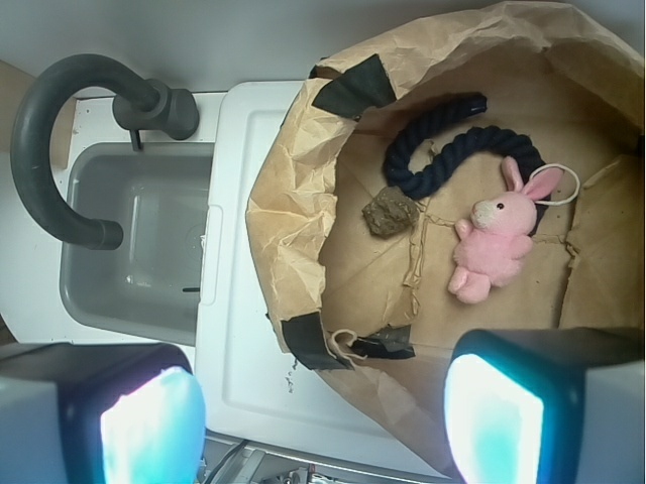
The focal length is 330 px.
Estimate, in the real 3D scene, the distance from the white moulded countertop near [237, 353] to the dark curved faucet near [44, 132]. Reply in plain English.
I'd say 20.1cm.
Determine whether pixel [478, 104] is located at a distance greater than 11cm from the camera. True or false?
true
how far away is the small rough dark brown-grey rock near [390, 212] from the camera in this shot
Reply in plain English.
Estimated at 22.3cm.
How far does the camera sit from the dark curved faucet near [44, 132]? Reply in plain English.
18.0cm.
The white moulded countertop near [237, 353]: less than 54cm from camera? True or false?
true
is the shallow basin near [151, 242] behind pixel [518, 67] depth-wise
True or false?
true
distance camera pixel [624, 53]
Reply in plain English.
14.3cm from the camera.
